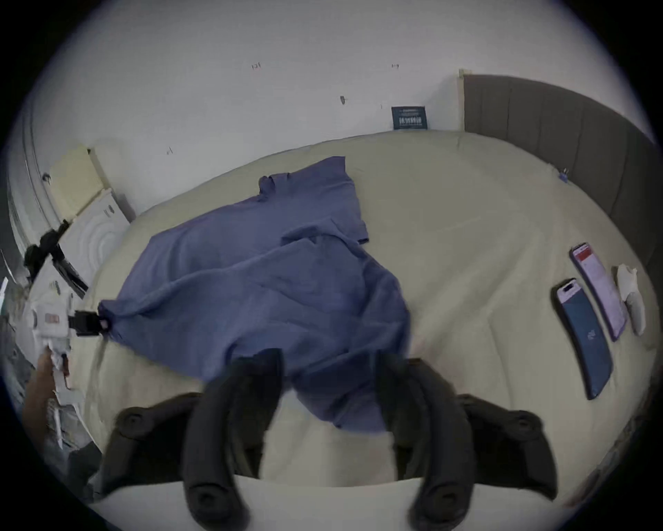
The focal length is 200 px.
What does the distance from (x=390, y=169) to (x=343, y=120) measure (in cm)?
59.2

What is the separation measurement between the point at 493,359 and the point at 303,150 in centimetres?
87.7

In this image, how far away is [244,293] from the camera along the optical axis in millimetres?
228

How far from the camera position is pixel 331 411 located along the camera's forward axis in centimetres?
12.6

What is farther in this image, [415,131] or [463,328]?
[415,131]

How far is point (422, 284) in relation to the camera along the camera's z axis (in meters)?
0.18

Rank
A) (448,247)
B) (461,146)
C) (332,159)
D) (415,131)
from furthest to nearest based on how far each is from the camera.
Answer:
(415,131)
(461,146)
(332,159)
(448,247)

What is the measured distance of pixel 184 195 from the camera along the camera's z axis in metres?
0.80

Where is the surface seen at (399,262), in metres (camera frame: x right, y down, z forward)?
(0.074, -0.004, 0.206)

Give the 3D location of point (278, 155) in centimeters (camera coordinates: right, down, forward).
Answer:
(-23.8, -50.1, 77.7)

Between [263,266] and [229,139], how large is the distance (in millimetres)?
916

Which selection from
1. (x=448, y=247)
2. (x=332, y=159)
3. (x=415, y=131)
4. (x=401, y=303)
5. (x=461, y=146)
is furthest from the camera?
(x=415, y=131)

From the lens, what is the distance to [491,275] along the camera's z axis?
167 mm

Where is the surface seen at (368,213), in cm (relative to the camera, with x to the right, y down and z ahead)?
(5.5, -7.7, 27.9)

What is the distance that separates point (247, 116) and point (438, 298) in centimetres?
102.9

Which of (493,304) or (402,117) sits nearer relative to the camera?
(493,304)

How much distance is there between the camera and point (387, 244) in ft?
0.75

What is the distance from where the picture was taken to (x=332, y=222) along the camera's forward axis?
0.26 metres

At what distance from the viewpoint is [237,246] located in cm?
30.4

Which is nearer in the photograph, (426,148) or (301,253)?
(301,253)

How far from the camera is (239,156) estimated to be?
2.712 ft

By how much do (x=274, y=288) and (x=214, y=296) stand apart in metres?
0.09

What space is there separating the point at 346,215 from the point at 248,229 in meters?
0.18
